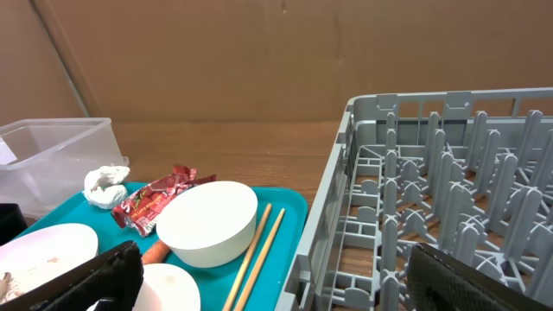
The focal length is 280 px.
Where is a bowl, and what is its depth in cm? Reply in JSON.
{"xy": [206, 223], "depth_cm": 32.9}
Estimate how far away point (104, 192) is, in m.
0.447
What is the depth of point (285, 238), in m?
0.338
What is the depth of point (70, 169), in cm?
48.0
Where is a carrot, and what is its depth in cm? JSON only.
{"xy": [156, 253], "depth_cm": 32.3}
